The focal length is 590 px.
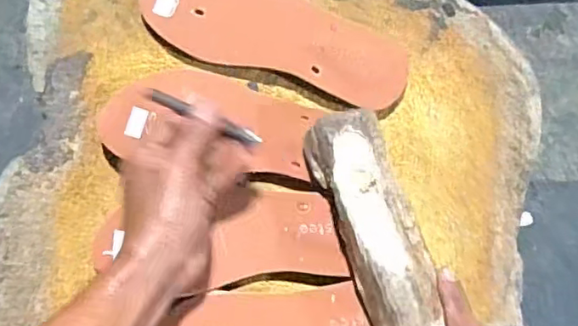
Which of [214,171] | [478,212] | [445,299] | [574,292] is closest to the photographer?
[445,299]

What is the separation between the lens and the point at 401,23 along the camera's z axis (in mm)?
546

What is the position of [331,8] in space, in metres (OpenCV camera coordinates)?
(0.039, -0.143, 0.537)

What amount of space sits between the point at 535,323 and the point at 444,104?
0.224 meters

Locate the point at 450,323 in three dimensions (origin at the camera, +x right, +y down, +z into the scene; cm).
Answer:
(10.8, 10.7, 39.9)

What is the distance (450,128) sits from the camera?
53.7 cm

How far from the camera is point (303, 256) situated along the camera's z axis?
479mm

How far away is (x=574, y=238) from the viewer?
586 mm

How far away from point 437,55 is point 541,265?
0.227 metres

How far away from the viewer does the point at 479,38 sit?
0.547 meters

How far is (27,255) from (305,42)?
0.294 metres

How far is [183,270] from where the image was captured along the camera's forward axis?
410 mm

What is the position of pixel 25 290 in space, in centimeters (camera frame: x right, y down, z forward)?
(-20.5, 9.9, 45.5)

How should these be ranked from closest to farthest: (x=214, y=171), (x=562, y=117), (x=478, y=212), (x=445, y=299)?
(x=445, y=299) < (x=214, y=171) < (x=478, y=212) < (x=562, y=117)

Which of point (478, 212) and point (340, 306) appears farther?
point (478, 212)

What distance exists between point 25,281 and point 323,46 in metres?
0.317

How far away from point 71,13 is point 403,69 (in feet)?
0.995

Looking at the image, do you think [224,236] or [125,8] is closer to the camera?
[224,236]

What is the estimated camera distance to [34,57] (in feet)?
1.613

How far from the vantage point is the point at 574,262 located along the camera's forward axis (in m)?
0.580

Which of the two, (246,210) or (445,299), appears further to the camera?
(246,210)

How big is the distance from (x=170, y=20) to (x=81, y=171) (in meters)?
0.151

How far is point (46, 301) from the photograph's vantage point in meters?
0.456
